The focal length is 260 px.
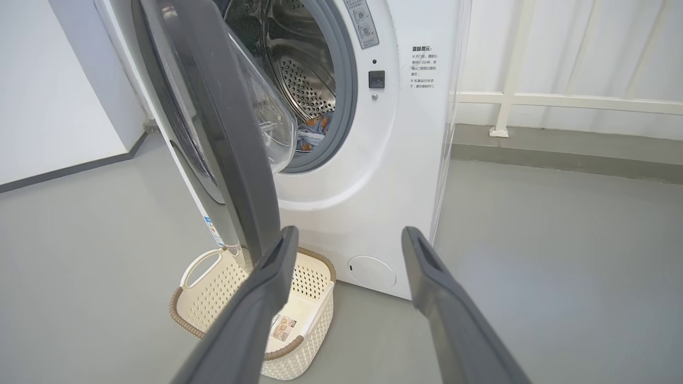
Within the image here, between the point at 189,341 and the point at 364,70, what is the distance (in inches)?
24.11

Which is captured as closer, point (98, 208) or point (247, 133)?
point (247, 133)

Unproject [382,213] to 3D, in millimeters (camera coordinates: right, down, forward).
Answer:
(72, 38, 440)

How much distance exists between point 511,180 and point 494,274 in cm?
47.2

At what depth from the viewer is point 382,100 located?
0.353m

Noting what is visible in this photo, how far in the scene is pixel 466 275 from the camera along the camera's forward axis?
0.607m

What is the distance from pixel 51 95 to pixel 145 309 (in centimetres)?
125.4

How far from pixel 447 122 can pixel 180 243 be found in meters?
0.820

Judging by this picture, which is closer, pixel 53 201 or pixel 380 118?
pixel 380 118

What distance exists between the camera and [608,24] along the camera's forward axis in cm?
74.6

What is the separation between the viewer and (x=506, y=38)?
857 millimetres

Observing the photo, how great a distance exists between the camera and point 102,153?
135.2cm

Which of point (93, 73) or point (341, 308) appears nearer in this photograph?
point (341, 308)

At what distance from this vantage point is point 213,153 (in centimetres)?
16.0

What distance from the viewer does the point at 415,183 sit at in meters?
0.383

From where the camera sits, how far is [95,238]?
85.2 centimetres

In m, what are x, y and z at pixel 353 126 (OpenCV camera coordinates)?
(0.021, -0.097, 0.394)

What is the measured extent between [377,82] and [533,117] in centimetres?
101.3

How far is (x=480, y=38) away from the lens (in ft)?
2.900

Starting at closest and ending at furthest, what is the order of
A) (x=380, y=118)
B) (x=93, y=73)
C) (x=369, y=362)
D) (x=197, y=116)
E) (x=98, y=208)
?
(x=197, y=116) < (x=380, y=118) < (x=369, y=362) < (x=98, y=208) < (x=93, y=73)

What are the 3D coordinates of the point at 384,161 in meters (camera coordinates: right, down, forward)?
(0.066, -0.044, 0.385)

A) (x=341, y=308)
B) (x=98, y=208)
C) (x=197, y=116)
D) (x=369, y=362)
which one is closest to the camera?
(x=197, y=116)
